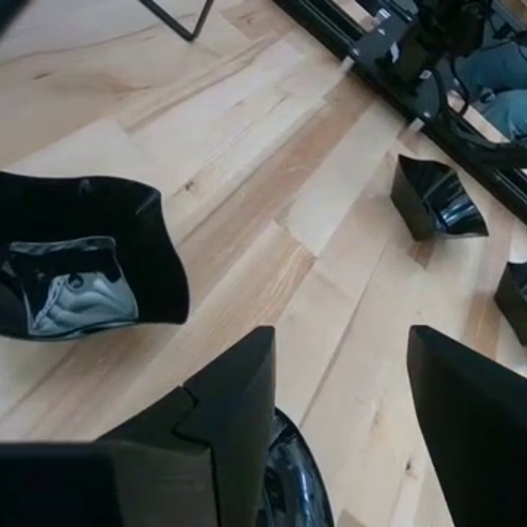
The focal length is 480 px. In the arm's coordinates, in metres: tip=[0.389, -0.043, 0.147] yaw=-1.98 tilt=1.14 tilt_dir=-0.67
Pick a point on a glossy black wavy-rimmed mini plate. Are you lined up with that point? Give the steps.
Glossy black wavy-rimmed mini plate: at (85, 268)
Spot straight below the gripper: (154, 509)
Offset right in the picture: about -0.063 m
Offset up in the picture: about 0.108 m
Picture right, in the arm's axes = (cos(yaw), sin(yaw)) = (cos(-1.98), sin(-1.98)) = (-0.398, -0.917)
Picture up, in the arm's axes = (-sin(yaw), cos(yaw)) = (0.917, -0.398)
Move = offset right * picture right + offset up * picture up = -0.063 * (-0.398, -0.917) + 0.108 * (0.917, -0.398) = (0.124, 0.015) m
Target = tip + move = (0.389, -0.043) + (0.124, 0.015) = (0.513, -0.028) m
Length of the move = sqrt(0.124^2 + 0.015^2) = 0.125 m
Lined up (within 0.02 m)? 0.125 >= 0.02, so no
